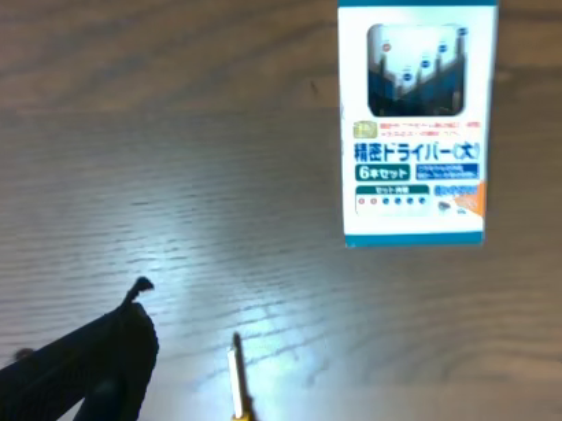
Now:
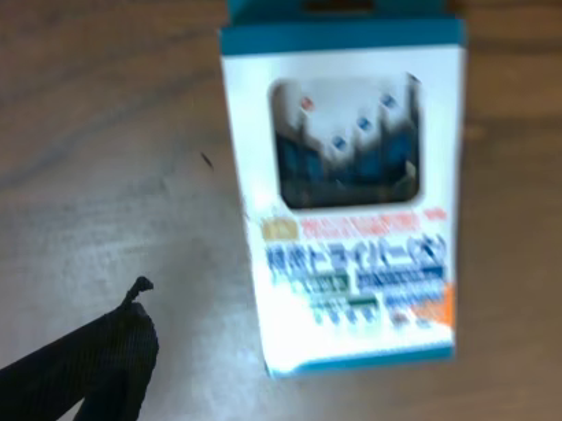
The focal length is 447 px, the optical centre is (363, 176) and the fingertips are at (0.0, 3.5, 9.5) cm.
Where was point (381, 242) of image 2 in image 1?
[435, 144]
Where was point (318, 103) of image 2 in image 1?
[395, 47]
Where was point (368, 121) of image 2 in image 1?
[427, 62]
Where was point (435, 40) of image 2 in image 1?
[478, 2]
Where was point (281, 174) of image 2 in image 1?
[369, 90]
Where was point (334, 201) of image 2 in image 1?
[402, 113]
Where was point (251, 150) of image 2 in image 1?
[350, 73]
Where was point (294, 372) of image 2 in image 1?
[365, 242]
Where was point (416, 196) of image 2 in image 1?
[460, 112]
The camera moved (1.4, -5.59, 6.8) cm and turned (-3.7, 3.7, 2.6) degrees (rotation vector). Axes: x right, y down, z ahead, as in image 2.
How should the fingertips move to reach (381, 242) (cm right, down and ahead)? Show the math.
In image 1: (435, 144)
Lens distortion: small
Corrected for the turn = (435, 144) rotated by (3.7, -3.7, -2.6) degrees = (404, 113)
Parallax in y = 113 - 242 = -129 px
Pixels from centre = 113 - 176 = -63 px
Depth = (focal length * move down - pixels from centre * move ahead) / parallax = (447 * (-5.59) - (-63) * 6.8) / (-129) = (-2498.73 - (-428.4)) / (-129) = -2070.33 / (-129) = 16.0 cm
Right of the camera = (x - centre x) * depth / focal length = (381 - 363) * 16.0 / 447 = 0.6 cm
Down from the camera = (y - centre y) * depth / focal length = (242 - 176) * 16.0 / 447 = 2.4 cm
From the fingertips = (right, down, depth) - fingertips = (0.6, 2.4, 16.0) - (0.0, 3.5, 9.5) = (0.6, -1.1, 6.5) cm
Between the fingers? no
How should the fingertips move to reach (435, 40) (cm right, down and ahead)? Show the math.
In image 1: (478, 2)
Lens distortion: small
Corrected for the turn = (478, 2) rotated by (3.7, -3.7, -2.6) degrees = (442, -34)
Parallax in y = -34 - 40 = -74 px
Pixels from centre = -34 - 176 = -210 px
Depth = (focal length * move down - pixels from centre * move ahead) / parallax = (447 * (-5.59) - (-210) * 6.8) / (-74) = (-2498.73 - (-1428)) / (-74) = -1070.73 / (-74) = 14.5 cm
Right of the camera = (x - centre x) * depth / focal length = (435 - 363) * 14.5 / 447 = 2.3 cm
Down from the camera = (y - centre y) * depth / focal length = (40 - 176) * 14.5 / 447 = -4.4 cm
From the fingertips = (right, down, depth) - fingertips = (2.3, -4.4, 14.5) - (0.0, 3.5, 9.5) = (2.3, -7.9, 5.0) cm
Between the fingers? no
